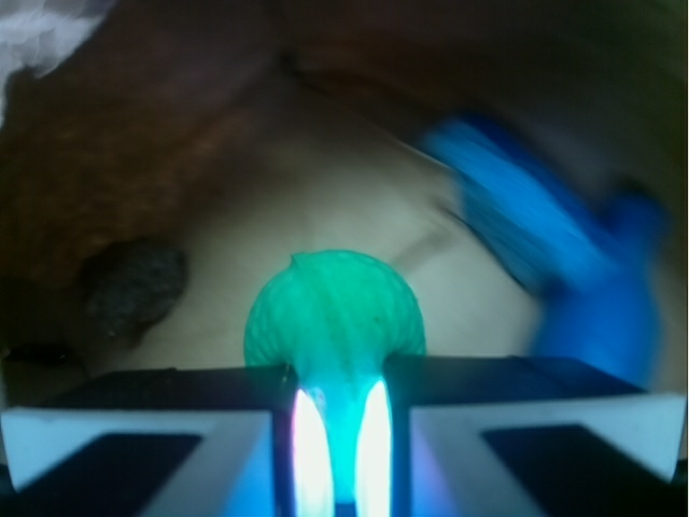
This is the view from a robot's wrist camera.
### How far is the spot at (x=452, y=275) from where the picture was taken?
4.9 inches

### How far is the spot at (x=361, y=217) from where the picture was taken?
5.2 inches

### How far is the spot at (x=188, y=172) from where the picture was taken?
5.7 inches

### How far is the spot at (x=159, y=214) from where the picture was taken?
5.6 inches

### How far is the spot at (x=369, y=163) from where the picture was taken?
5.4 inches

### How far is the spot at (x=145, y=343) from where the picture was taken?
5.2 inches

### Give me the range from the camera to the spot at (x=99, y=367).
5.2 inches

